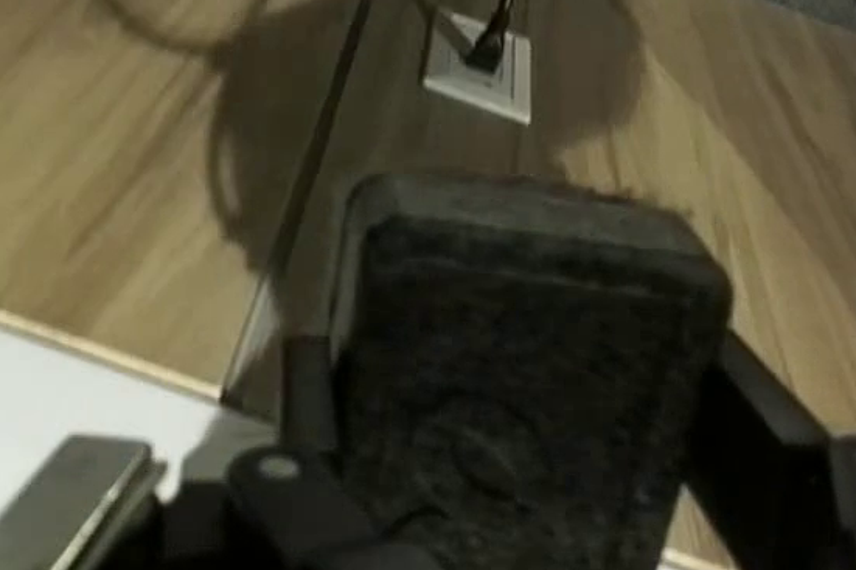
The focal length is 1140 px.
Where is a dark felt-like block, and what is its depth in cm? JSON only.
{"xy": [525, 317], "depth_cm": 14.3}
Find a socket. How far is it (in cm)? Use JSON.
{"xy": [480, 70], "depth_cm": 84.9}
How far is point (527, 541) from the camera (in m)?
0.148
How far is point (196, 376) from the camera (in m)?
0.504
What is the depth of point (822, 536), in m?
0.118
